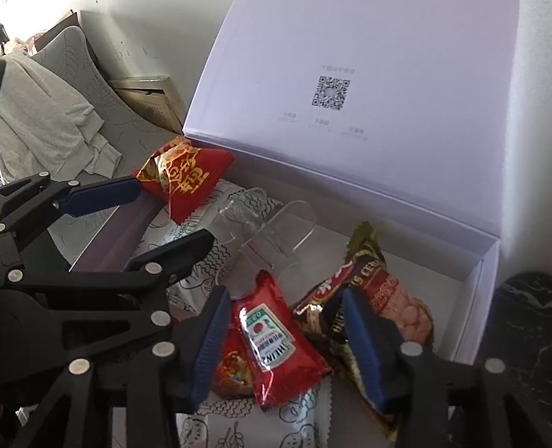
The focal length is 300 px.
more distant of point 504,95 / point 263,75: Point 263,75.
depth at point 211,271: 169 mm.
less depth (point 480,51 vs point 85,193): Point 480,51.
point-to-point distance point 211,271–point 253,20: 178 mm.
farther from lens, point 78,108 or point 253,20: Point 78,108.
